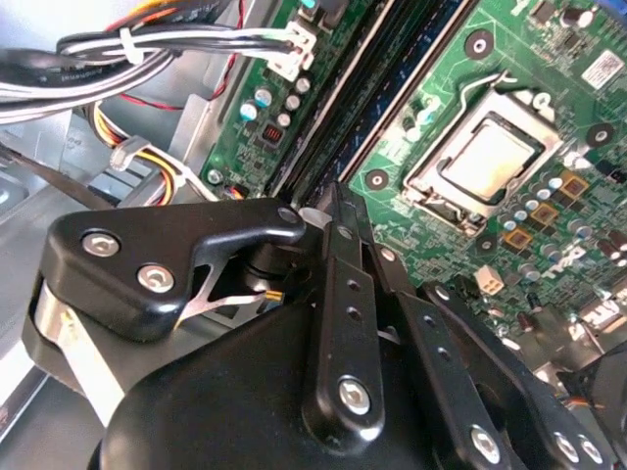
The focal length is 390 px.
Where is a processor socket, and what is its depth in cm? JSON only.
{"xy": [497, 142], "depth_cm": 18.1}
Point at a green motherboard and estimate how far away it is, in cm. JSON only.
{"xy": [560, 59], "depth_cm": 16.5}
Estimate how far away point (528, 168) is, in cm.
18.7
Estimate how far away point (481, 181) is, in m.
0.193
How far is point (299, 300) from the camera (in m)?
0.102
